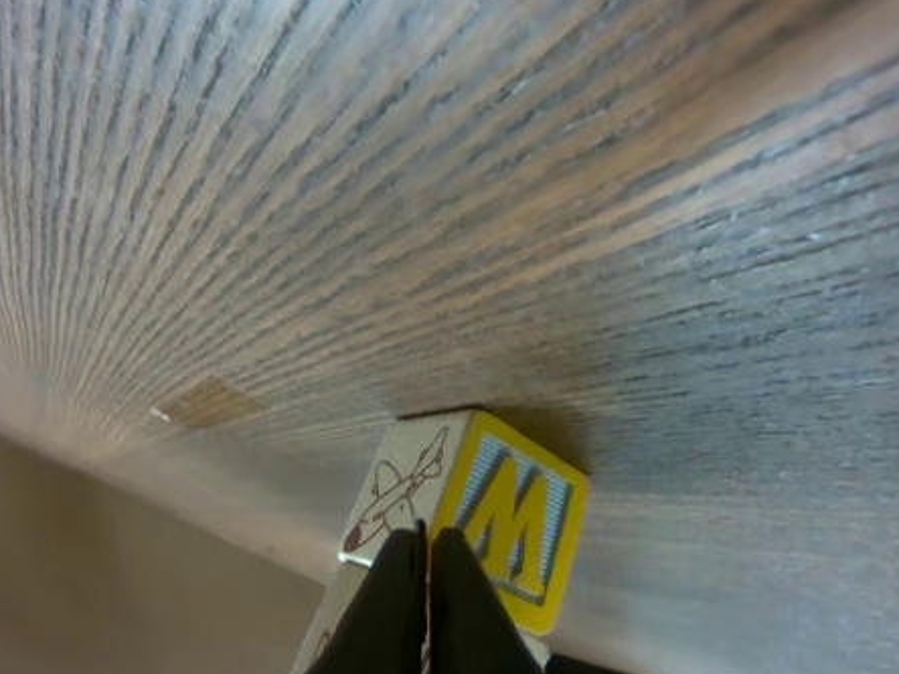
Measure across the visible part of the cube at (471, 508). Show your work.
True size ≈ 4.1 cm
Endpoints: (370, 470), (576, 548)
Size in pixels = √((576 - 370)² + (548 - 470)²) = 220 px
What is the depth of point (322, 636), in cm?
11.5
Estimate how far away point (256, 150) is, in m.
0.07
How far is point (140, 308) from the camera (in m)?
0.14
